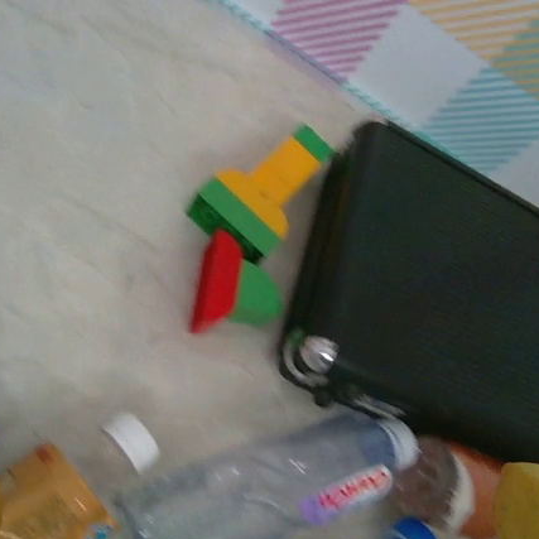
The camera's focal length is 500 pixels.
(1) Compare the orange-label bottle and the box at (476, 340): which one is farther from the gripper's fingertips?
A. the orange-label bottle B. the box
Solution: B
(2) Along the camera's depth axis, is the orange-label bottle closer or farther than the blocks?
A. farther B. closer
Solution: B
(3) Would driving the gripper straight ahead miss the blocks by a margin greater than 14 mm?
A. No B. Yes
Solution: B
